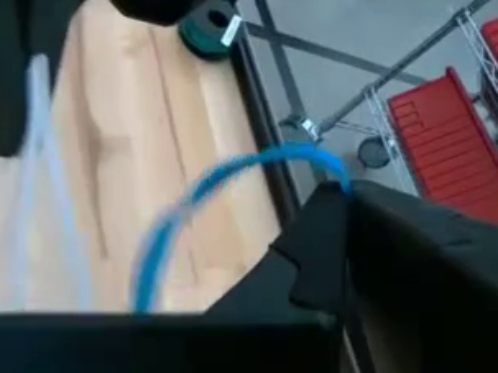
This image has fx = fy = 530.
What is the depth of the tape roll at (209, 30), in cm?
60.1
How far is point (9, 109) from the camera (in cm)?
14.0
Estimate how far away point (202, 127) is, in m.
0.529
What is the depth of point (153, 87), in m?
0.516
